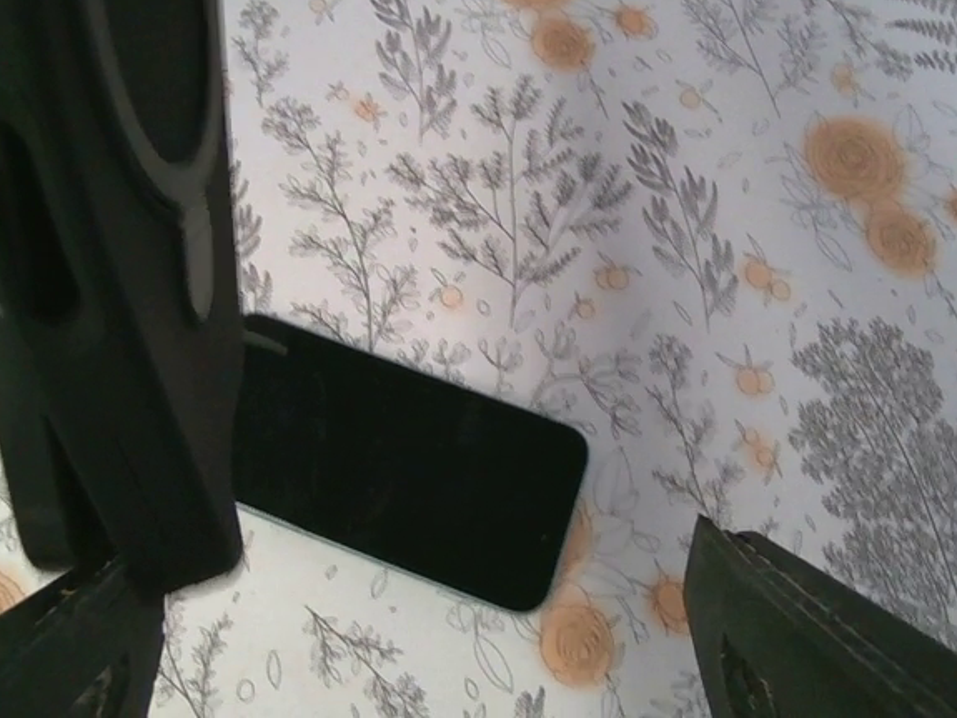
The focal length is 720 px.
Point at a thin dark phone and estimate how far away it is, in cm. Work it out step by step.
Pixel: (388, 460)
Opposite edges: (361, 553), (425, 376)
Size in pixels = √((425 - 361)² + (553 - 376)²) = 188 px
Actual size ≈ 6.8 cm
Depth = focal length · actual size / size in pixels = 720 · 6.8 / 188 = 26.0 cm
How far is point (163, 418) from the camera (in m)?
0.083
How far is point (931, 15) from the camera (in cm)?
34.8
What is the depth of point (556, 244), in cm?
30.1
